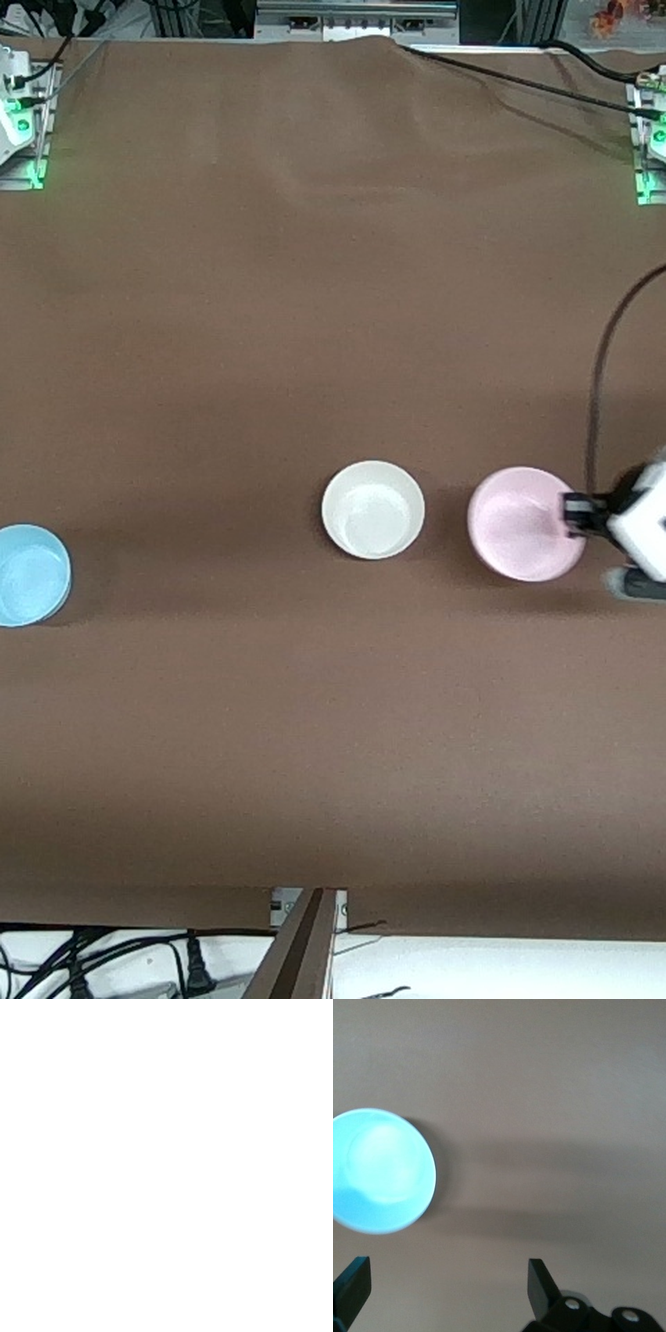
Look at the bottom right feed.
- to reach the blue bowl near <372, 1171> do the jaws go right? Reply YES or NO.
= NO.
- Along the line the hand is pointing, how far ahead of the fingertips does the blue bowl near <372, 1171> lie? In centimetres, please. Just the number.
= 13.6
